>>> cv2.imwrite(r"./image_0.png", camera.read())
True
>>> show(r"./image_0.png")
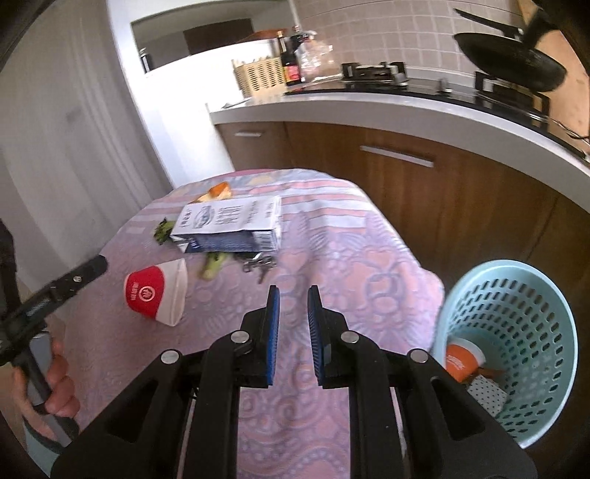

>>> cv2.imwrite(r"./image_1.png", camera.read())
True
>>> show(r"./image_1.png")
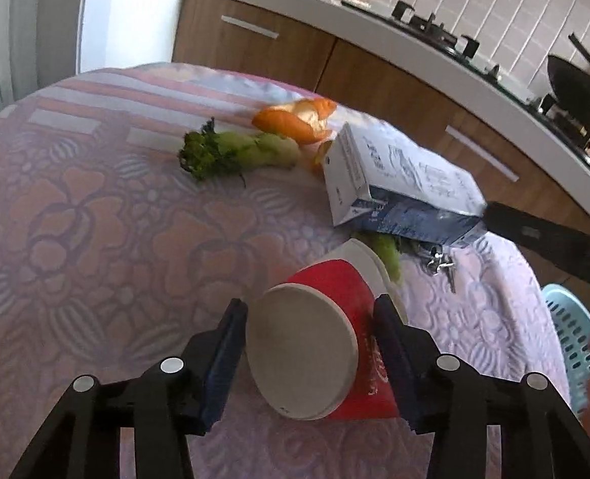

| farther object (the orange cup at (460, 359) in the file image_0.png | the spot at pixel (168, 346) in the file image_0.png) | the orange cup at (460, 359) in the file image_0.png |
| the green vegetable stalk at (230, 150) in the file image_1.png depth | 19.3 centimetres |
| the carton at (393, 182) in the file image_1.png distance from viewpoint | 16.6 centimetres |
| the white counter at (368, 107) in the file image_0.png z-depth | 32.0 centimetres |
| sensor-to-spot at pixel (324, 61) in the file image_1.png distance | 46.3 centimetres |
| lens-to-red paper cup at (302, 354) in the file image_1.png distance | 9.7 centimetres |
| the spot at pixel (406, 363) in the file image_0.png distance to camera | 6.4 centimetres |
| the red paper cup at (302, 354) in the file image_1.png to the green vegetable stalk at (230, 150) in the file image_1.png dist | 14.2 centimetres |
